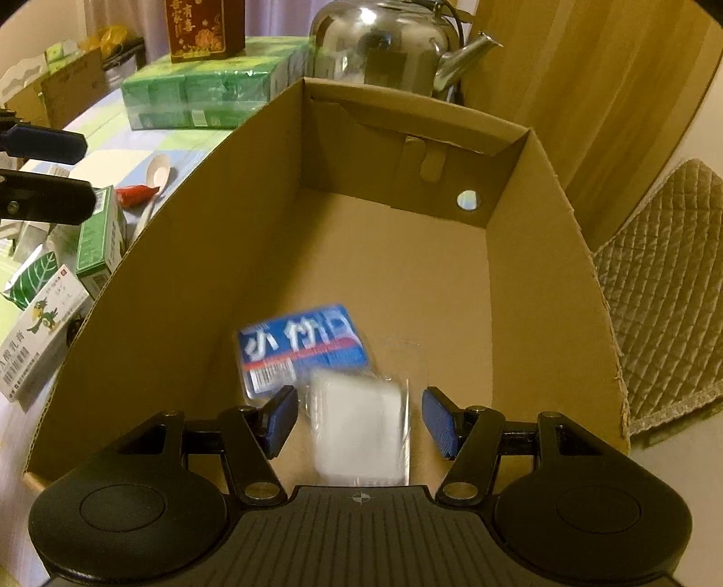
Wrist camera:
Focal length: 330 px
the green carton seen at (102, 235) depth from viewpoint - 8 inches
the surface at (107, 284) to the blue label seen at (305, 346) straight line - 5 inches
cardboard box position in the image - (561, 289)
the surface at (244, 452) distance from lens - 3 inches
